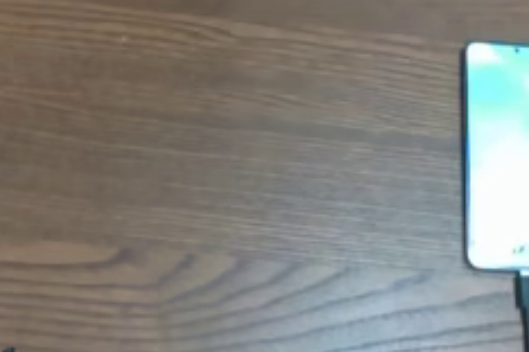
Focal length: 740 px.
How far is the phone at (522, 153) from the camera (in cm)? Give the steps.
Actual span ≈ 15.4 cm
Edge pixels: (520, 47), (526, 270)
Span in the image = √((526 - 520)² + (270 - 47)²) = 223 px
Distance from the camera = focal length × actual span / span in the image = 740 × 15.4 / 223 = 51.1 cm
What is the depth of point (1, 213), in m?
0.43
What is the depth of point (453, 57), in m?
0.51
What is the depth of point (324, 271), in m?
0.45
